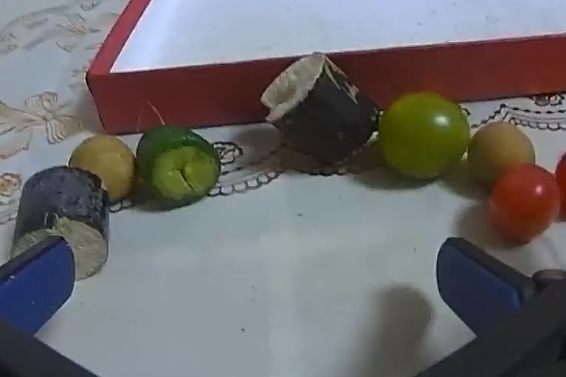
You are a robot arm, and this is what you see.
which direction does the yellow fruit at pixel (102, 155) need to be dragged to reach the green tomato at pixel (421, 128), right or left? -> Right.
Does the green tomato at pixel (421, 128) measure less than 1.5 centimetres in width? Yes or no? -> No.
